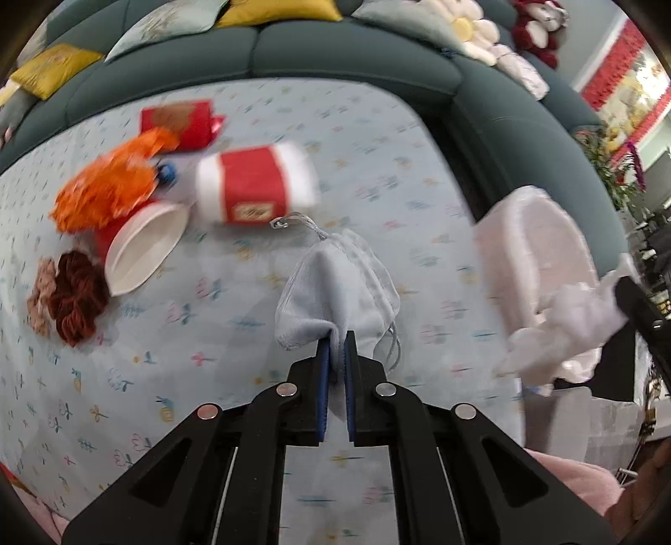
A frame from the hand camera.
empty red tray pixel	no empty red tray visible
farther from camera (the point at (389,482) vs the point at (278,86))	the point at (278,86)
